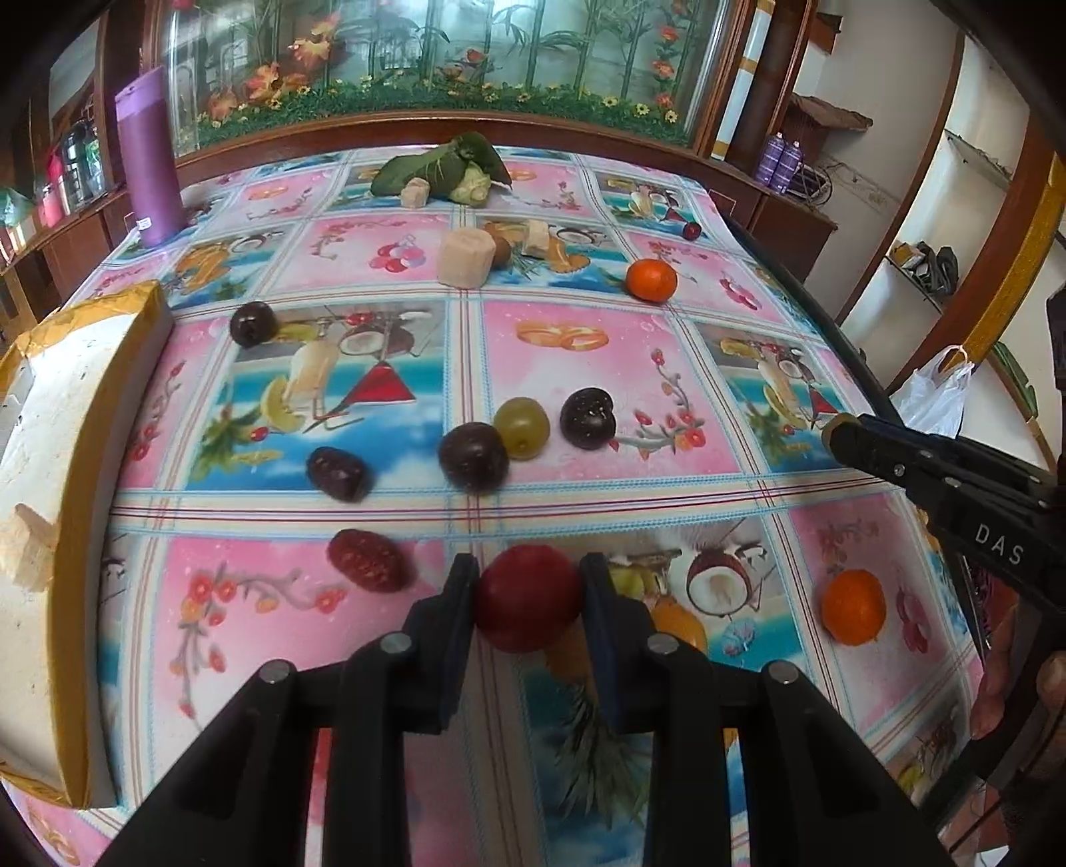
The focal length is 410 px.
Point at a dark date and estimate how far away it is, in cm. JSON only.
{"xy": [337, 473], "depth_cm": 13.7}
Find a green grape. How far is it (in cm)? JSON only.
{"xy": [522, 427], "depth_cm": 15.8}
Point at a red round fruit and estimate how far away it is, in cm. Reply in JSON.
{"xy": [527, 597], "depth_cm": 10.0}
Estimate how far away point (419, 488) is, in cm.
15.6
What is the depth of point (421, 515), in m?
0.150
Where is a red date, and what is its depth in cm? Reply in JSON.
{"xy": [365, 559], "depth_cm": 12.2}
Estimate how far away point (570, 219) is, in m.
0.337
